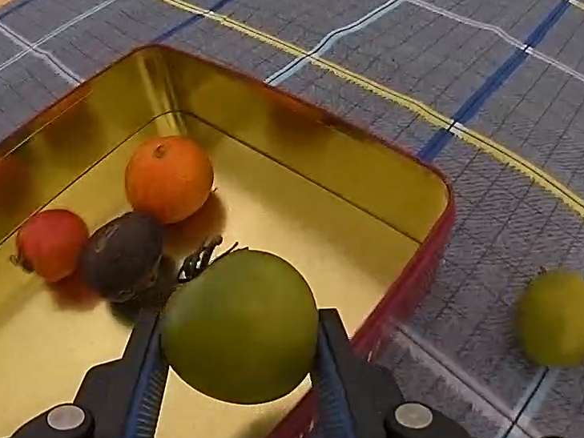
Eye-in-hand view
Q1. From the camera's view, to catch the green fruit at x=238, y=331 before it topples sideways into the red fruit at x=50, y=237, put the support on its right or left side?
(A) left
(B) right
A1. A

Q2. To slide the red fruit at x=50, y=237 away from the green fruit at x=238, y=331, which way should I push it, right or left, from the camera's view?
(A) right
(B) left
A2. B

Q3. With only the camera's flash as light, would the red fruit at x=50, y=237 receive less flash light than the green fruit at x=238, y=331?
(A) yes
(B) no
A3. A

